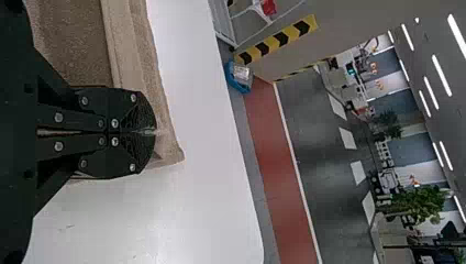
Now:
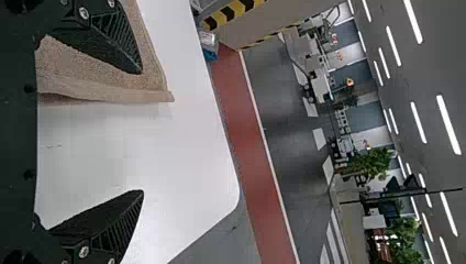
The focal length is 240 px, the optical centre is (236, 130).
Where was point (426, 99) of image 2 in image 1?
out of view
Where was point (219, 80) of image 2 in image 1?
[252, 112]
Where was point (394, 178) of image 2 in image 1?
[450, 223]
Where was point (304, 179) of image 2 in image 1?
[342, 217]
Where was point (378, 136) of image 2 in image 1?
[428, 172]
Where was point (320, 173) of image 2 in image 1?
[359, 209]
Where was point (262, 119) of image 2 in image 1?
[295, 151]
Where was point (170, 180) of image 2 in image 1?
[187, 249]
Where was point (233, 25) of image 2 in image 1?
[267, 59]
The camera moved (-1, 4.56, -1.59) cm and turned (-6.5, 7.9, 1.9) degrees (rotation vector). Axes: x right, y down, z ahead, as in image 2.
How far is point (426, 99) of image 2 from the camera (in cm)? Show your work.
In image 1: out of view, so can't triangulate
Estimated depth ≈ 571.0 cm
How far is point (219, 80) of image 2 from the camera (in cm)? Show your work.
In image 1: (252, 112)
Lens distortion: small
Corrected for the turn = (252, 112) rotated by (6.5, -7.9, -1.9) degrees = (218, 84)
Parallax in y = 84 - 80 = 4 px, too small to triangulate
Estimated depth ≈ 240.0 cm
